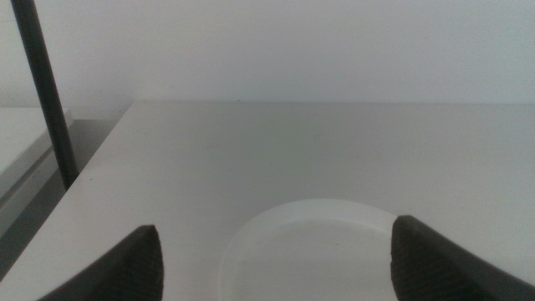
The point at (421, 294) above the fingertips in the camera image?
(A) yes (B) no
B
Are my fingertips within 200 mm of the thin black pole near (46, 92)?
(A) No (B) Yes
A
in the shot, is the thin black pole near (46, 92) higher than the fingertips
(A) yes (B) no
A
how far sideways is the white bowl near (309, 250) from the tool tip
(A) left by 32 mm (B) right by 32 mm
B
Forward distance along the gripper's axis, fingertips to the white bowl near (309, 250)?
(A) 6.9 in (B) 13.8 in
A
